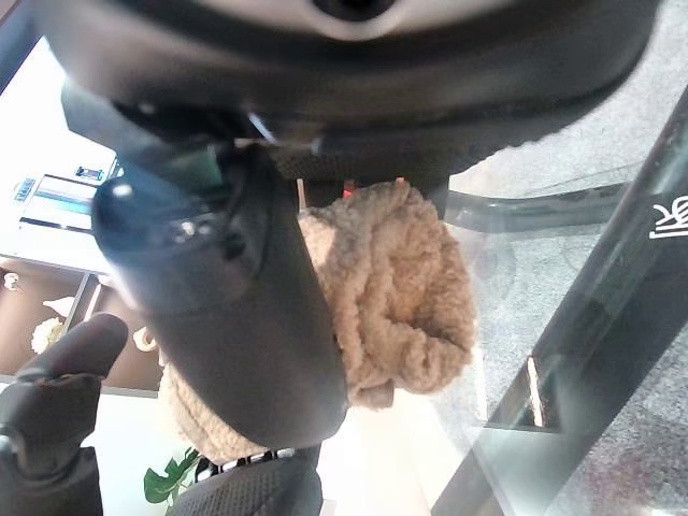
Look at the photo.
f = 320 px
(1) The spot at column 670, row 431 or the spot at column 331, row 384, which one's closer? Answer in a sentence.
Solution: The spot at column 331, row 384 is closest.
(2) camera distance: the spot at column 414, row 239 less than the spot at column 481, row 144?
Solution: Nope
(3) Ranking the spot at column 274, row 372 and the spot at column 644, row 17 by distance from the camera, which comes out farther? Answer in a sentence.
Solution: I'd go with the spot at column 274, row 372.
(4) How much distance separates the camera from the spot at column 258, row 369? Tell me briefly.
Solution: About 7.1 centimetres.
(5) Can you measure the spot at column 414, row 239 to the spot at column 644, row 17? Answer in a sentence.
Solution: My estimate is 5.2 centimetres.
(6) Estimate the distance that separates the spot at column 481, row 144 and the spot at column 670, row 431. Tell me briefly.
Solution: About 23.2 centimetres, straight-line.
